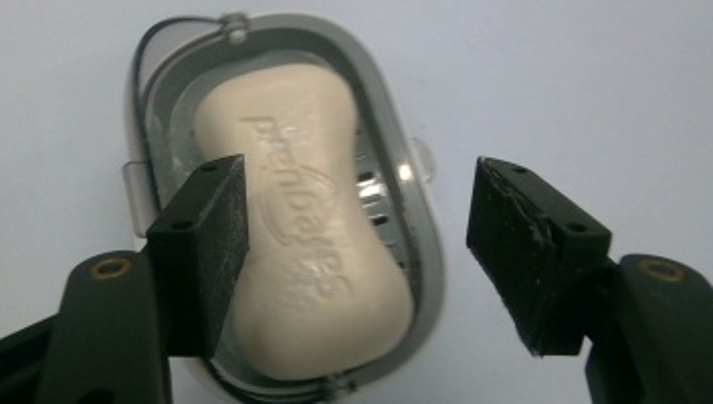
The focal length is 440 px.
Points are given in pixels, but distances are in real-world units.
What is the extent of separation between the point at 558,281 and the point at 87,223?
165 mm

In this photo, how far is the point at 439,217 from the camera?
0.19m

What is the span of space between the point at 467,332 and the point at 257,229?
0.376 ft

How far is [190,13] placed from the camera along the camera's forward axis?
0.19 metres

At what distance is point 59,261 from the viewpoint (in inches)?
6.27

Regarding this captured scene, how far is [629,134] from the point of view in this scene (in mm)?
211

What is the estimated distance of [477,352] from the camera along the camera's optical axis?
0.18 m

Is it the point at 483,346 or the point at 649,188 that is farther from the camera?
the point at 649,188

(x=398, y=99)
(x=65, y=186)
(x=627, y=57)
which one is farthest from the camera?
(x=627, y=57)

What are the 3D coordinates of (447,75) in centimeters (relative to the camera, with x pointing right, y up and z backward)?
(4.1, 5.8, -20.4)

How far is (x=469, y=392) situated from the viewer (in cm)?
17.4

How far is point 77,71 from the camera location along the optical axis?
177 millimetres

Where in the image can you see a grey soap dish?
[398, 160]

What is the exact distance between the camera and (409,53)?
0.20 metres

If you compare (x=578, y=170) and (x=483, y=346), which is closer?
(x=483, y=346)

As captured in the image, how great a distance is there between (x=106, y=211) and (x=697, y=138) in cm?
26.7

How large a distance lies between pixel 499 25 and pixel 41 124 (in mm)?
209

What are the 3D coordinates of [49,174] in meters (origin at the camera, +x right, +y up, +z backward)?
(-0.122, 0.011, -0.166)
